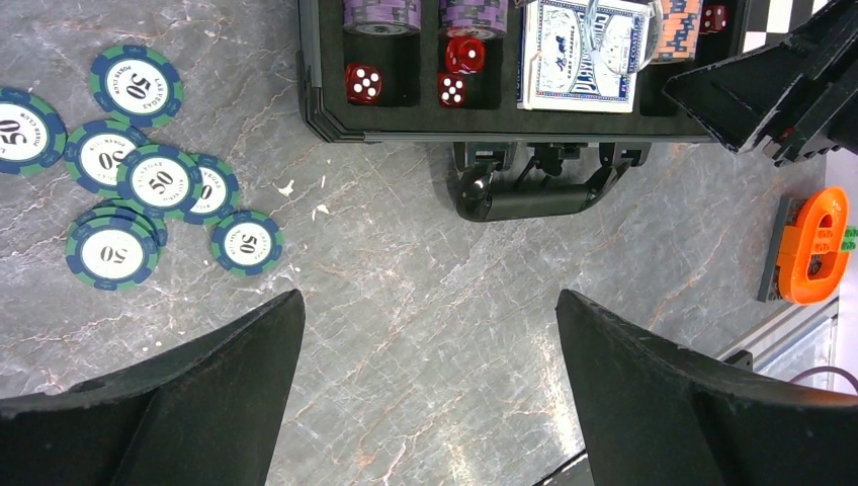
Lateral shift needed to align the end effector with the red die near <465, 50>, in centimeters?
right: 2.0

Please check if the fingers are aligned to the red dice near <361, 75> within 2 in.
yes

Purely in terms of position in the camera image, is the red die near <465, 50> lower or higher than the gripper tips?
higher

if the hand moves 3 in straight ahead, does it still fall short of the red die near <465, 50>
yes

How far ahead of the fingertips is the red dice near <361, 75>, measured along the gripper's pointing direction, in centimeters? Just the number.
13.2

